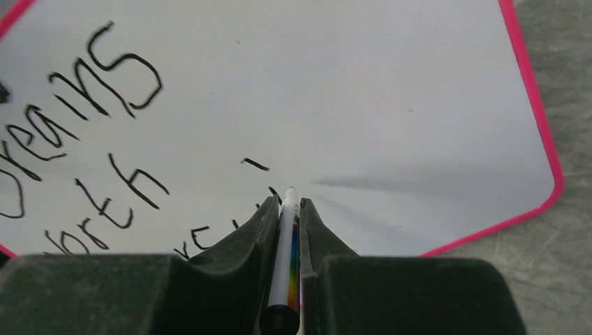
Input: Identify whichever of the surface at [329, 102] and the surface at [41, 206] lies farther from the camera. Tell me briefly.
Output: Farther: the surface at [41, 206]
Input: Is the surface at [287, 78] nearer the camera than the surface at [50, 179], or is it the reverse? Answer in a sentence.
Output: The surface at [287, 78] is closer.
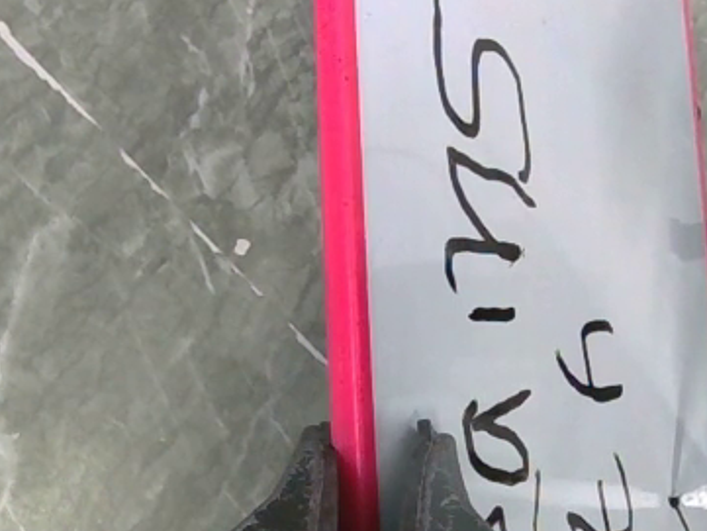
Input: Identify whichever of the surface at [706, 67] and the surface at [106, 379] lies farther from the camera. Tell me briefly.
Output: Farther: the surface at [706, 67]
Input: Is the surface at [482, 332] nearer the camera than the surface at [228, 451], or is it the reverse? Answer in a sentence.
Output: The surface at [482, 332] is closer.
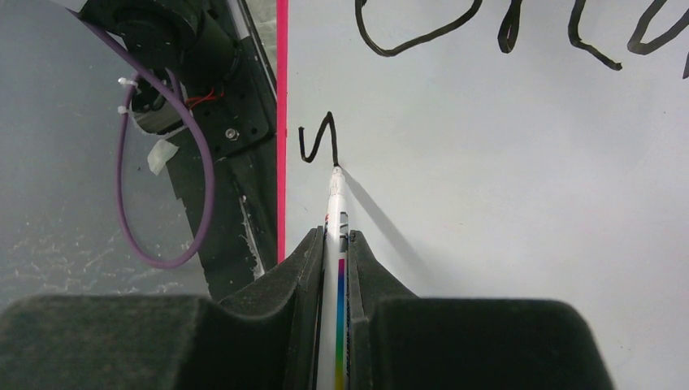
Input: Identify whichever of the surface at [297, 368] and the surface at [64, 278] lies farther from the camera. Tell me briefly.
Output: Farther: the surface at [64, 278]
Input: Is the surface at [217, 114] nearer the camera than the surface at [379, 198], or is it the reverse? Answer in a sentence.
Output: The surface at [379, 198] is closer.
